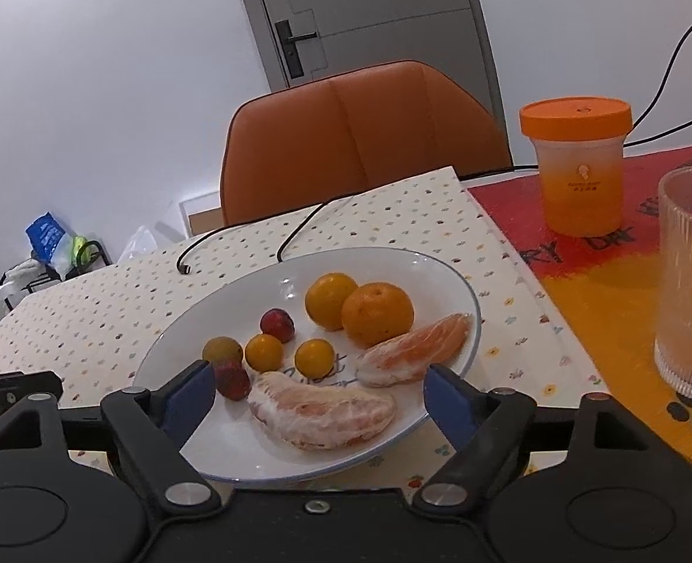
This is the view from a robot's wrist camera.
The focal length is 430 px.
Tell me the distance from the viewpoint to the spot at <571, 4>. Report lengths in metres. 0.8m.
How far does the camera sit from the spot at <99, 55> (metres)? 1.5m.
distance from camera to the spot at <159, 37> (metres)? 1.4m.
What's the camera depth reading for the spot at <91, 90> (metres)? 1.5m.
